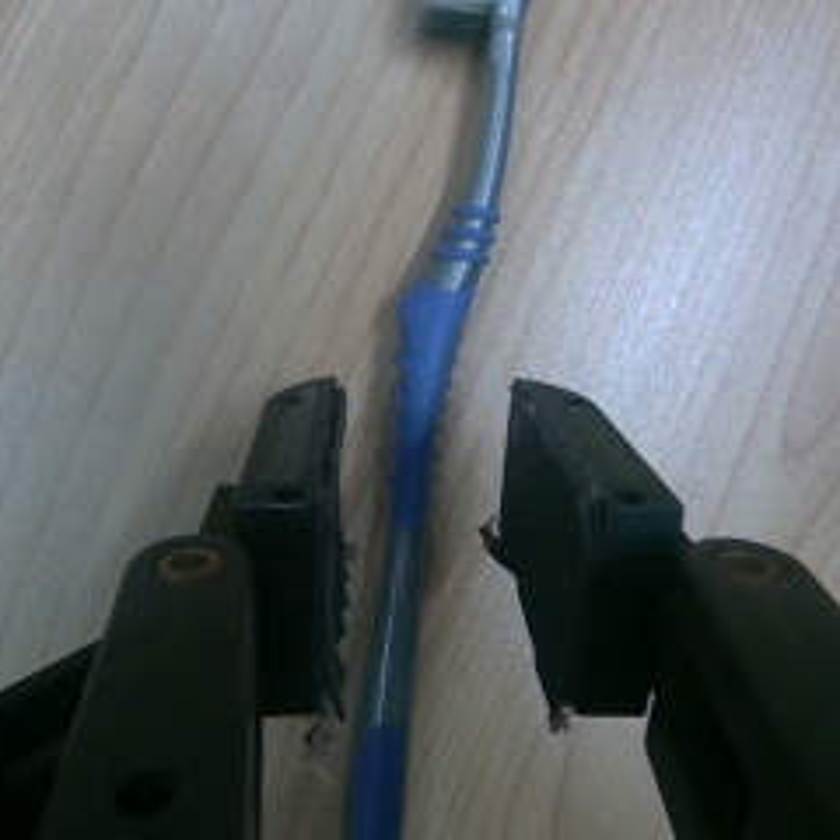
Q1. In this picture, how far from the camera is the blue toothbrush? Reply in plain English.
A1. In this image, the depth of the blue toothbrush is roughly 4.7 inches.

